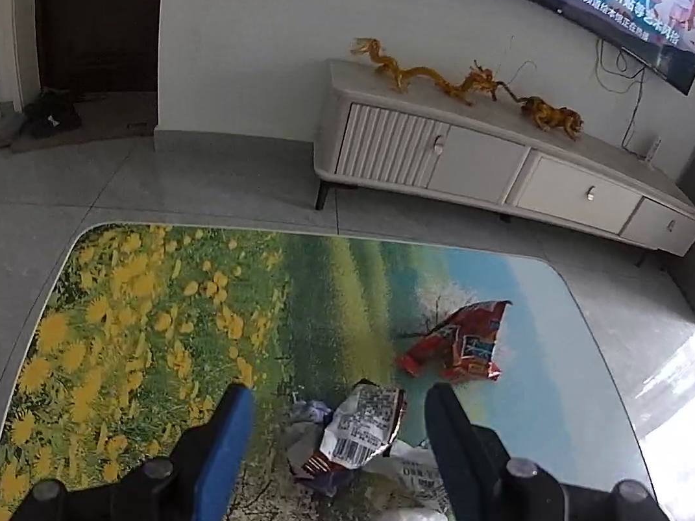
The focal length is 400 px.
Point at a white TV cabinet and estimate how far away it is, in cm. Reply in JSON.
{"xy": [508, 168], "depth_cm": 114.3}
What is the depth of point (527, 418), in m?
0.31
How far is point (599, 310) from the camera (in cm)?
121.1
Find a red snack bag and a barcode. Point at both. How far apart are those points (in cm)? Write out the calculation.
Red snack bag: at (459, 340), depth: about 31.3 cm
Barcode: at (354, 451), depth: about 22.2 cm
Gap across the image: about 10.4 cm
Depth gap = 31.3 - 22.2 = 9.1 cm
Straight-line distance = sqrt(gap across the image^2 + depth gap^2) = sqrt(10.4^2 + 9.1^2) = 13.8 cm
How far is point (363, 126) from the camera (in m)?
1.03
